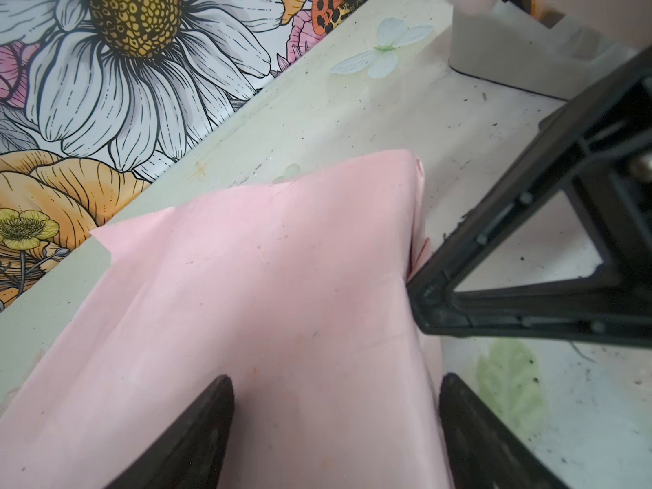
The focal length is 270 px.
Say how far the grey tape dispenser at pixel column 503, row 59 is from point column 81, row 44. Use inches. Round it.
Around 16 in.

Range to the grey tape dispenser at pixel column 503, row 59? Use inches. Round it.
Around 8 in.

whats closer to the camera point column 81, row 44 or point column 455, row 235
Point column 455, row 235.

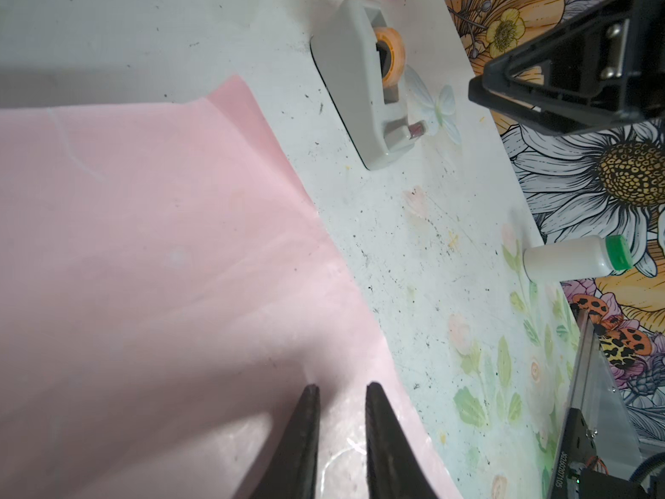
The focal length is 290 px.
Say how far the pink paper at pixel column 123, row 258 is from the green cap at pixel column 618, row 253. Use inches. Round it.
Around 18 in.

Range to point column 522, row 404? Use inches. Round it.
Around 13 in.

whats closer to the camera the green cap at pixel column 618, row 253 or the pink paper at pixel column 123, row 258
The pink paper.

